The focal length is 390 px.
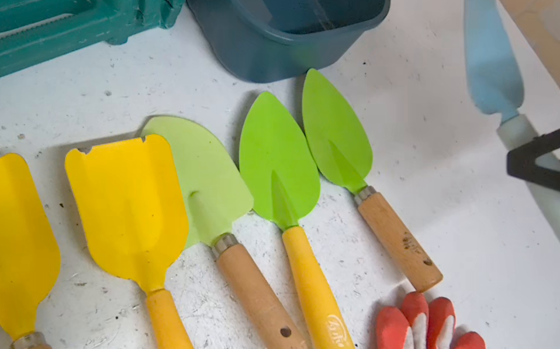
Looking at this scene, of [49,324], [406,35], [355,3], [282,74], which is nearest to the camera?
[49,324]

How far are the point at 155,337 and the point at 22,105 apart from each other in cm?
17.8

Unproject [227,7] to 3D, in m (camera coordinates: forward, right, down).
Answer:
(0.314, -0.043, -0.117)

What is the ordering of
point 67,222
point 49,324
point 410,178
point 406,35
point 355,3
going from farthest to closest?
point 406,35 → point 355,3 → point 410,178 → point 67,222 → point 49,324

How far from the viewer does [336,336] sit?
26.1 centimetres

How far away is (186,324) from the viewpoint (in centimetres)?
24.5

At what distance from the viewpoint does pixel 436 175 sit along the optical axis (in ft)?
1.36

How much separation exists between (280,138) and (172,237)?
131 mm

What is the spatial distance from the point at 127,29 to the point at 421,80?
1.032 ft

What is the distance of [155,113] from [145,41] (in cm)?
6.6

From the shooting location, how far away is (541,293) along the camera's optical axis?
40.7 cm

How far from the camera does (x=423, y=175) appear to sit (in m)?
0.41

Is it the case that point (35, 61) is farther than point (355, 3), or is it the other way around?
point (355, 3)

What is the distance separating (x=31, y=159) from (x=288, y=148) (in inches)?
7.87

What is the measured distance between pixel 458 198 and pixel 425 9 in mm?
237

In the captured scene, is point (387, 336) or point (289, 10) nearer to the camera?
point (387, 336)

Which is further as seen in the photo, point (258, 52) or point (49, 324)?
point (258, 52)

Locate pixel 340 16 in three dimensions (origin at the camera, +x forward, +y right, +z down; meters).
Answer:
(0.435, 0.056, -0.146)

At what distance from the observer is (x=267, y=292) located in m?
0.25

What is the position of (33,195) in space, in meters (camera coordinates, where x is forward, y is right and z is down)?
(0.218, -0.151, 0.012)

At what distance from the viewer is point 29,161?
244mm

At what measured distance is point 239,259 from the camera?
262 millimetres

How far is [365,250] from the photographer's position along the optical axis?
13.30 inches
